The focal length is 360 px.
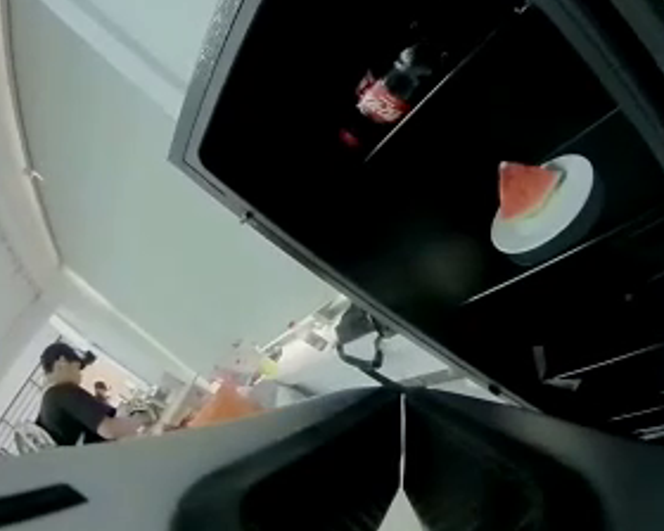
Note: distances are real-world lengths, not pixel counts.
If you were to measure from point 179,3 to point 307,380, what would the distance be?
1919 millimetres

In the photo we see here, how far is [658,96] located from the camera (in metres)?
0.117

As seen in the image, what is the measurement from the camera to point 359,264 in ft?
1.470

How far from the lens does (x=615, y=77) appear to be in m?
0.121

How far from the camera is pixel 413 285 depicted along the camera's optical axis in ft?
1.545

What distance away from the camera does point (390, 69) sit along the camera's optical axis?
32.5 cm

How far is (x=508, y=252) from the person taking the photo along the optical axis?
40.4 centimetres

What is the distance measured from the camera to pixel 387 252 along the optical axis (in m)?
0.466

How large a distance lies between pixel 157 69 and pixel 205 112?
71.3 cm

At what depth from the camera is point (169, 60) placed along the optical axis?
2.682 ft

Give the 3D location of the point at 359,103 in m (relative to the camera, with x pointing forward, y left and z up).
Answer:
(0.365, -0.025, 0.176)

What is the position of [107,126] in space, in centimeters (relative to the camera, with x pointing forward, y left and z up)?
(136.5, 96.0, 54.4)

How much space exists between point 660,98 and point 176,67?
99.8 cm

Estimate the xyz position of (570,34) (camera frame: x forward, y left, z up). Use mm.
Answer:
(119, -106, 106)

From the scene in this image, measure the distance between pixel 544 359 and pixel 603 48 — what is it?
21.08 inches

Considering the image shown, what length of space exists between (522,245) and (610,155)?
264 millimetres

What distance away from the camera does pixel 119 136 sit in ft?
4.490
